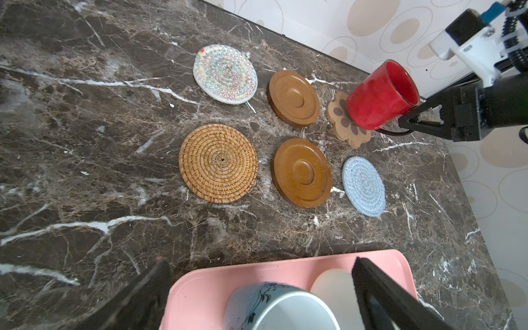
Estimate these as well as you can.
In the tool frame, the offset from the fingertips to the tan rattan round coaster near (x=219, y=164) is 5.5 centimeters left, 2.3 centimeters down and 16.3 centimeters forward.
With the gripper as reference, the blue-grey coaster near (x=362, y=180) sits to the right.
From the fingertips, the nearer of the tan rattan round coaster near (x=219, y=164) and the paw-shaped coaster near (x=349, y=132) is the tan rattan round coaster.
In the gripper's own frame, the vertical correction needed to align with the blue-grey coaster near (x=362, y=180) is 9.3 centimeters down.
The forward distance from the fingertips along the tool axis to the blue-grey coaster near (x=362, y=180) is 23.6 centimeters.
